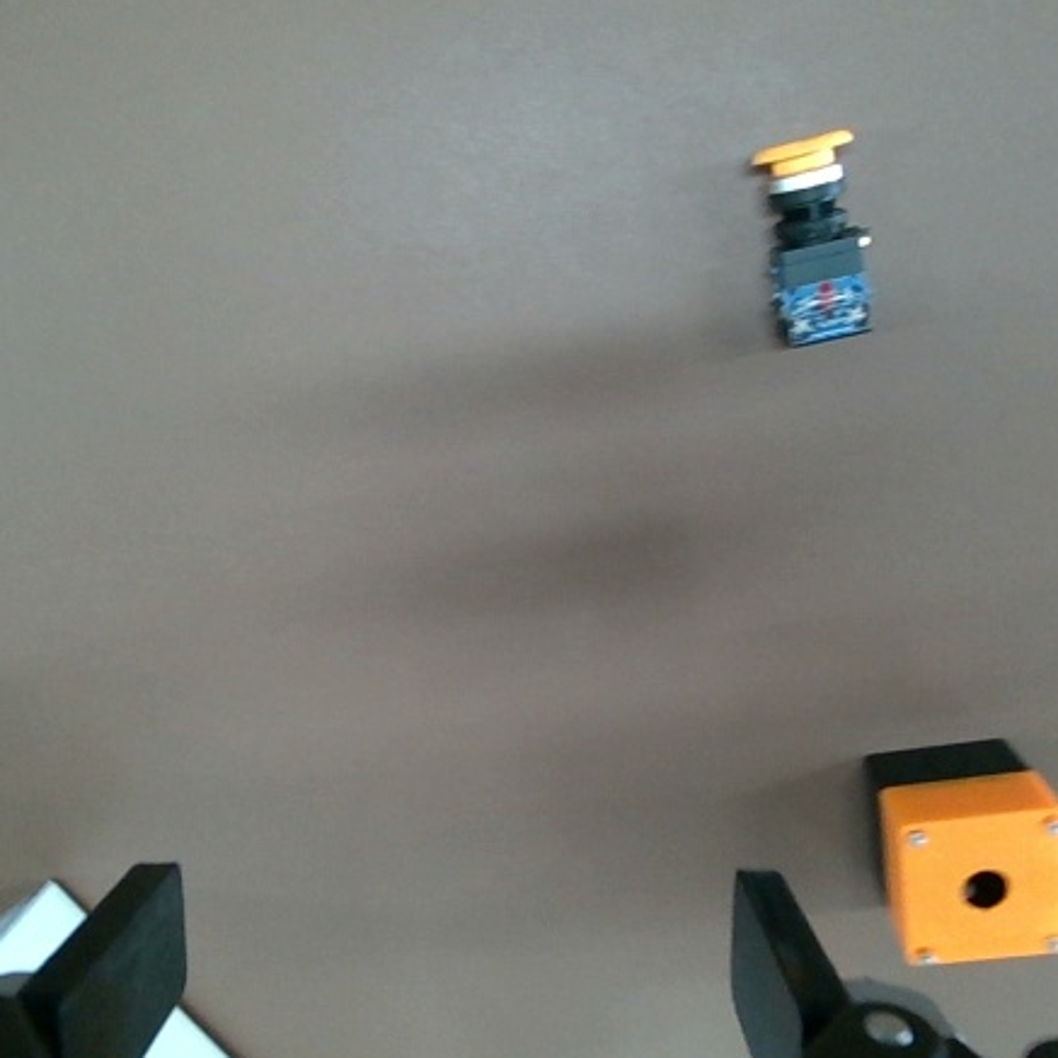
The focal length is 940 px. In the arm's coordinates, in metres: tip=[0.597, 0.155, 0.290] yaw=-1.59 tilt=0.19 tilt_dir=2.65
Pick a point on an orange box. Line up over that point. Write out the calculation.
Orange box: at (976, 870)
Where the gripper would land: (551, 507)
Gap right in the image ≈ 0.194 m
Gap up in the image ≈ -0.151 m
Image right, in the arm's axes = (cos(yaw), sin(yaw)) = (cos(-1.59), sin(-1.59)) = (-0.019, -1.000)
Image up, in the arm's axes = (-sin(yaw), cos(yaw)) = (1.000, -0.019)
Move = gap right · image right + gap up · image up = 0.194 · (-0.019, -1.000) + (-0.151) · (1.000, -0.019) = (-0.155, -0.191) m
Goal = tip + move = (0.597, 0.155) + (-0.155, -0.191) = (0.442, -0.036) m
Distance to move = √((-0.155)² + (-0.191)²) = 0.246 m
Lined up to begin with (within 0.02 m)? 0.246 ≥ 0.02, so no
